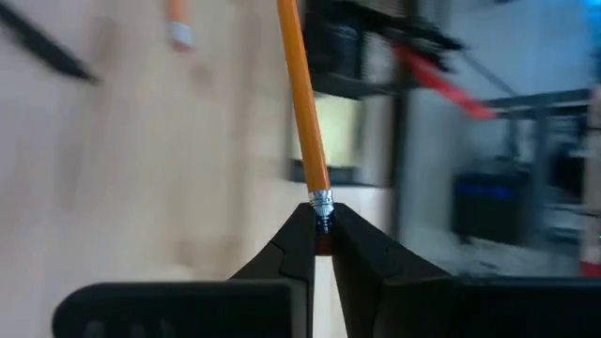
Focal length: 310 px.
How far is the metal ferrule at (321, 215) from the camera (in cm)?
9.8
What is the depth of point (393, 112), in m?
0.424
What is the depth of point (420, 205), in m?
2.214
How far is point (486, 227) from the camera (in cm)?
232.7
